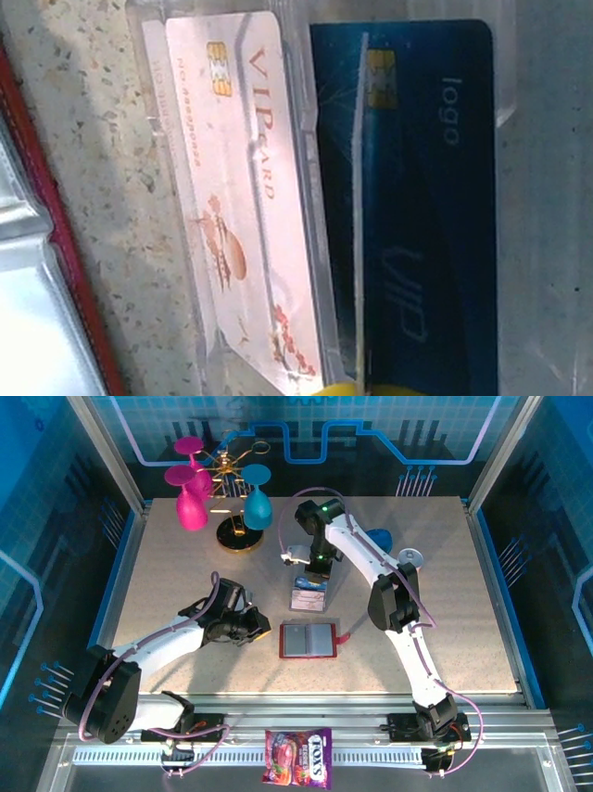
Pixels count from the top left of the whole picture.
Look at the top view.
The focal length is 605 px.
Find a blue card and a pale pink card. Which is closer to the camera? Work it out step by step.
Blue card: at (431, 214), depth ~ 10.9 cm
Pale pink card: at (239, 214), depth ~ 13.8 cm
Depths: 10.9 < 13.8
Closer: blue card
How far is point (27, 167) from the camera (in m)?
0.17
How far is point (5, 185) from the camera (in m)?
0.17
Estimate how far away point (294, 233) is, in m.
0.12
